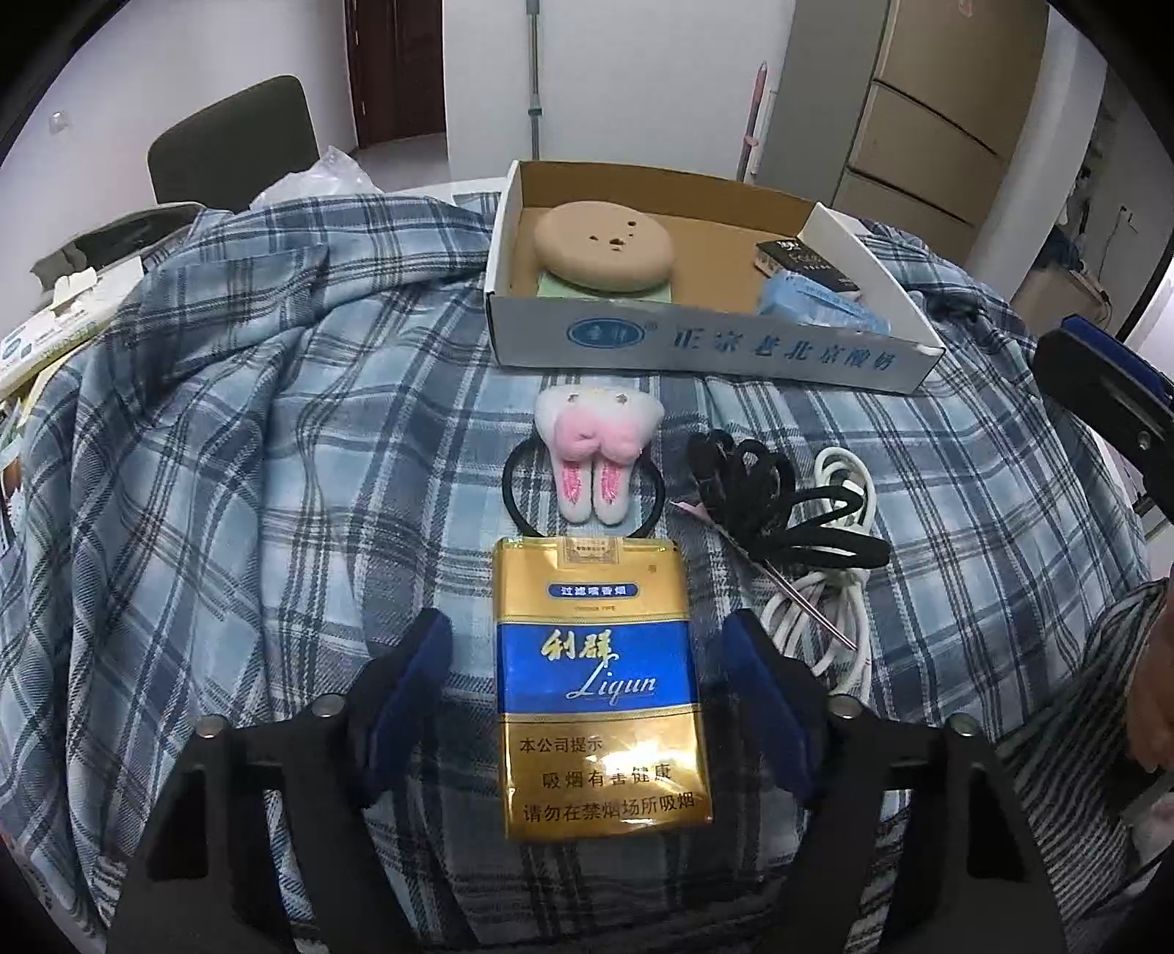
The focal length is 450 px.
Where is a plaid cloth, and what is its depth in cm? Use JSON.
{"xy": [266, 468], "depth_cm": 15.8}
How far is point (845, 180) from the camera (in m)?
0.722
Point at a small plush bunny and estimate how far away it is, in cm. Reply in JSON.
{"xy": [596, 432], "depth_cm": 14.9}
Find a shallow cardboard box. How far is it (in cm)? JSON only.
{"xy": [711, 329], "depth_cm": 17.6}
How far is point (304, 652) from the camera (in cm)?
12.1
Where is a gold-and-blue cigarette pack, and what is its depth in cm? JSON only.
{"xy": [596, 680], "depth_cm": 11.2}
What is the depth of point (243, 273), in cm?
17.1
